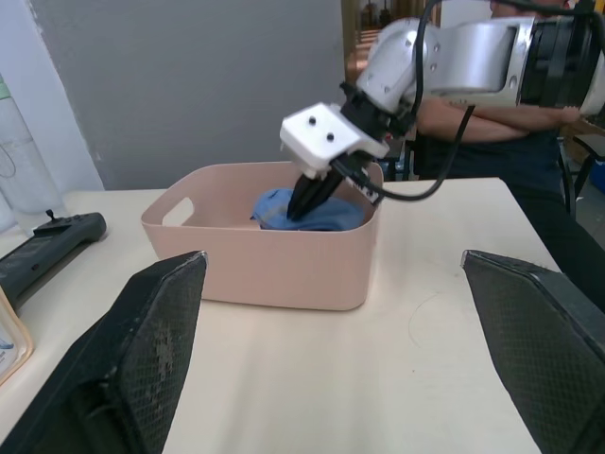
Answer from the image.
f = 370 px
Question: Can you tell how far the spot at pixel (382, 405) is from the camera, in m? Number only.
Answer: 0.269

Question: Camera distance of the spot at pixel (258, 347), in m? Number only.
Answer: 0.331

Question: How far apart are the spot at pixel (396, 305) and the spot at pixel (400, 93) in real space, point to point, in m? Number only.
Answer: 0.190

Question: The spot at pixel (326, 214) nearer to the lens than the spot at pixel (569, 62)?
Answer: nope

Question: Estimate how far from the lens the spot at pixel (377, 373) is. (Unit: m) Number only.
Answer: 0.293

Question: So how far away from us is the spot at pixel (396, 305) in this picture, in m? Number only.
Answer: 0.356

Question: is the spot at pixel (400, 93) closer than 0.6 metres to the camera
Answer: yep

